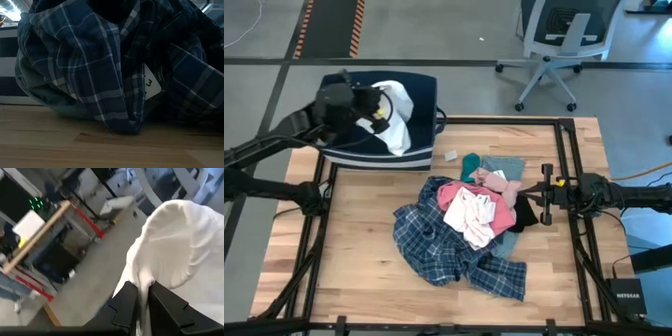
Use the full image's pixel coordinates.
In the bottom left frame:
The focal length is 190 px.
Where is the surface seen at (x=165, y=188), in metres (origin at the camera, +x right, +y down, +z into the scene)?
(0.368, -0.437, 1.325)

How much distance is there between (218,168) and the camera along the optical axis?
2401mm

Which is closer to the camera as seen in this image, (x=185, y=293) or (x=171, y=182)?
(x=185, y=293)

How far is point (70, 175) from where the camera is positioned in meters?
3.32

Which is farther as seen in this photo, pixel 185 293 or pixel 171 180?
pixel 171 180

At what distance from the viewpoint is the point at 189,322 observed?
5.8cm

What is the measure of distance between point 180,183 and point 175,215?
4.588ft

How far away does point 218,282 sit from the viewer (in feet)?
0.44

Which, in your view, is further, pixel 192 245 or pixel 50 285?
pixel 50 285

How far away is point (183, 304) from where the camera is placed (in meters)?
0.07

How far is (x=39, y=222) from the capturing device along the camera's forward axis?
290.3 cm

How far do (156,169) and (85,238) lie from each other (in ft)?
8.14

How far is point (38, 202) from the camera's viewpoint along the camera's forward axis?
334.3 cm

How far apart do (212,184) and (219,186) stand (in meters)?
0.13

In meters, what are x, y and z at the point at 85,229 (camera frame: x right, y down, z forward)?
(-0.487, -0.412, 3.590)

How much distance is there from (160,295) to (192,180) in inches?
57.42

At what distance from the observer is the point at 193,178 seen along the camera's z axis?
1332 millimetres
